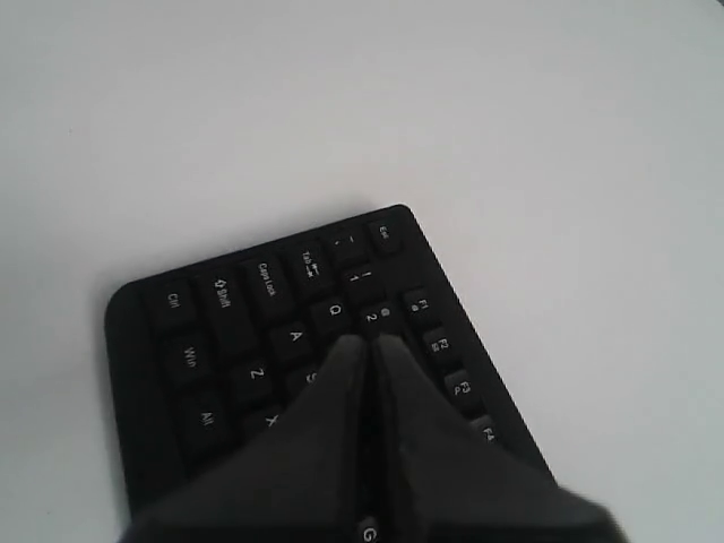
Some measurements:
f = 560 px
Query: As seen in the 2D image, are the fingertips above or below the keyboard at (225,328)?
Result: below
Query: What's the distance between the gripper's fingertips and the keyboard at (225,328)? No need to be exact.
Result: 0.11 m
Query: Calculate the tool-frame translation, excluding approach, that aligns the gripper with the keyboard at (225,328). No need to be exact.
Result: 0.05 m to the left, 0.03 m down
